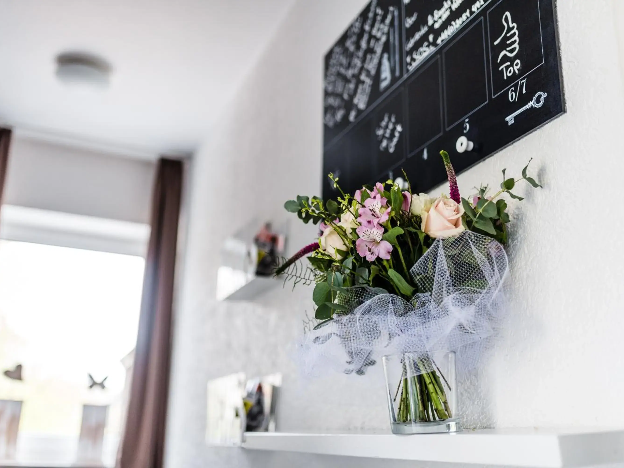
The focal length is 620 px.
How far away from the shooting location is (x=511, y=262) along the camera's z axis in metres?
1.01

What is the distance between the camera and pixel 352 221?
1028 millimetres

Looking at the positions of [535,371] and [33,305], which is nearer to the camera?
[535,371]

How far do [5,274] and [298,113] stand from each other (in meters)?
1.99

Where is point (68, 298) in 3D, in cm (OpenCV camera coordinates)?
(-129, 34, 324)

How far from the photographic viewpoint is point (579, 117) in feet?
2.99

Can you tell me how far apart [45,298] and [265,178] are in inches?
65.2

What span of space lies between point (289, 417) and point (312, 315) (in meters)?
0.34

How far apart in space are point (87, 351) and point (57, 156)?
1.05 metres

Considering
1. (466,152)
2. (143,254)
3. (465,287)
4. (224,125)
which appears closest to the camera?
(465,287)

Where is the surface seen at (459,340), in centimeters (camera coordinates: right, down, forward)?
(23, 16, 95)

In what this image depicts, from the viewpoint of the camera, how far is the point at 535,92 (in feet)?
3.25

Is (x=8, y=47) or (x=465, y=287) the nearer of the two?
(x=465, y=287)

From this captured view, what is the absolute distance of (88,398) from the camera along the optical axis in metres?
3.13

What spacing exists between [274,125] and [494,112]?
4.07 feet

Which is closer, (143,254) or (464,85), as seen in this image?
(464,85)

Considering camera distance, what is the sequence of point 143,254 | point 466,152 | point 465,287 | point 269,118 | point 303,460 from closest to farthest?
point 465,287, point 466,152, point 303,460, point 269,118, point 143,254

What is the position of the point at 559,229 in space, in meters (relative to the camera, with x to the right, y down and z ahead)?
(0.37, -0.01, 0.92)

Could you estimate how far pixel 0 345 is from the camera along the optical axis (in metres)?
3.02

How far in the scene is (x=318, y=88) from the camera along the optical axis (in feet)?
6.20

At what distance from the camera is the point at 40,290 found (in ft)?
10.5

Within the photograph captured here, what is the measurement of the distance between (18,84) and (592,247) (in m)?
2.67

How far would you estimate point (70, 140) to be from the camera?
3.28m
